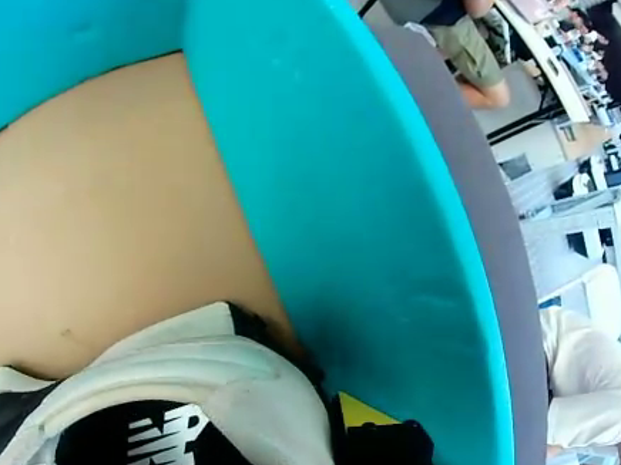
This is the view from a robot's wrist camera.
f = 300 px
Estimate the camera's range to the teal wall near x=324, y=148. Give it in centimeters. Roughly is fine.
9

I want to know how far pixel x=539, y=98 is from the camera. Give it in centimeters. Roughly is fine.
123

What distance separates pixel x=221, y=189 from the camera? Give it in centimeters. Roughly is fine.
18

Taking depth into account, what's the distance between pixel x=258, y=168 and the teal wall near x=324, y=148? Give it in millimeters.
55

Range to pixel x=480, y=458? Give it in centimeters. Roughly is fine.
6

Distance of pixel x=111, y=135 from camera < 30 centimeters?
yep

